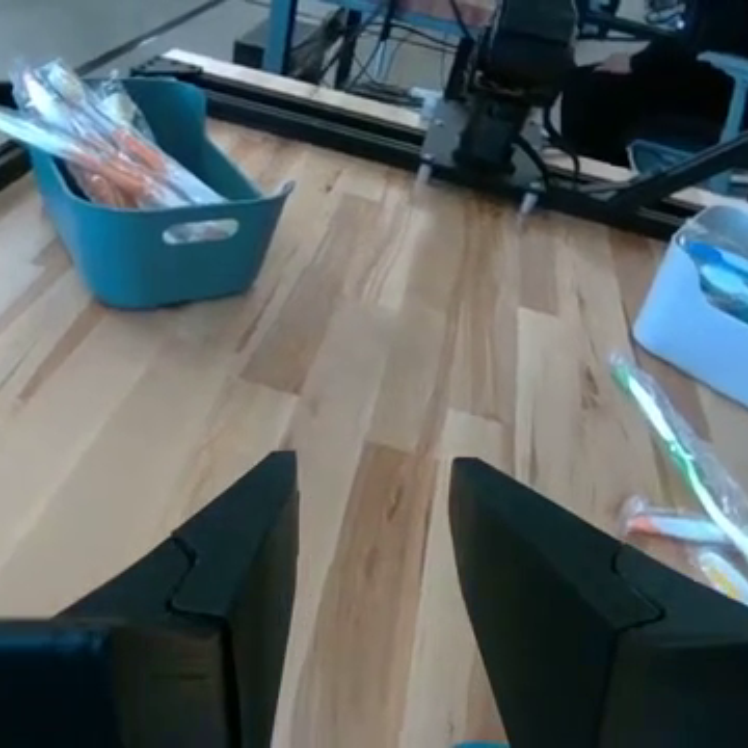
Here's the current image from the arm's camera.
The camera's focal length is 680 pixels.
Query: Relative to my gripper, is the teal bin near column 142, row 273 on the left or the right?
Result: left
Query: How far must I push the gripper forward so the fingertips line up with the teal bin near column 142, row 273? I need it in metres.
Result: 0.32
